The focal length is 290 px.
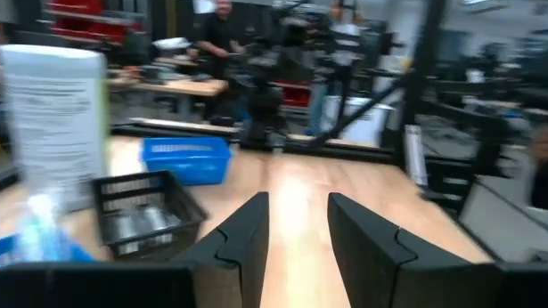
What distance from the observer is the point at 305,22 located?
545 millimetres

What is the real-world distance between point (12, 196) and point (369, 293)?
53.9 centimetres

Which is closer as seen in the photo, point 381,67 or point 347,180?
point 347,180

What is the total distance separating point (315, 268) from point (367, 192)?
26.4cm

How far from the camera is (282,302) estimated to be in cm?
29.3

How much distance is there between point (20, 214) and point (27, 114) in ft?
0.461

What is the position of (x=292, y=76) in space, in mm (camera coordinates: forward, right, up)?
(526, 34, 142)

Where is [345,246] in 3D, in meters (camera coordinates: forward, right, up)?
(0.086, 0.021, -0.028)

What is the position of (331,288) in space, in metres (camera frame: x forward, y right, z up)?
(0.318, 0.064, -0.150)

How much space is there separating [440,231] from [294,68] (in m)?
0.367

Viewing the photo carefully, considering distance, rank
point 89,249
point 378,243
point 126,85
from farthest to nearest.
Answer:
point 126,85, point 89,249, point 378,243

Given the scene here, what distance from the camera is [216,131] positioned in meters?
0.791

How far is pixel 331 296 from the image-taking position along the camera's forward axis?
30.7 centimetres

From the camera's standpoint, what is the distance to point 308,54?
0.539m

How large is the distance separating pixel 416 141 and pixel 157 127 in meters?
0.659

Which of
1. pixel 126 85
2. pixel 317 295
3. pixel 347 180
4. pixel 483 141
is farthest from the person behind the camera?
pixel 126 85

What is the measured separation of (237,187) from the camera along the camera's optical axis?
1.727 feet

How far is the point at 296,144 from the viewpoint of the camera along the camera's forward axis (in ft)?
2.381

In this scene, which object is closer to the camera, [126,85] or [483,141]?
[483,141]

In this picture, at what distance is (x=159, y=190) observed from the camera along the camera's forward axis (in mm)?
434

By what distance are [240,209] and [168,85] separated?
2.161m

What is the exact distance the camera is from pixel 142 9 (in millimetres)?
3821

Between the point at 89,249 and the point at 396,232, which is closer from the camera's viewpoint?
the point at 396,232
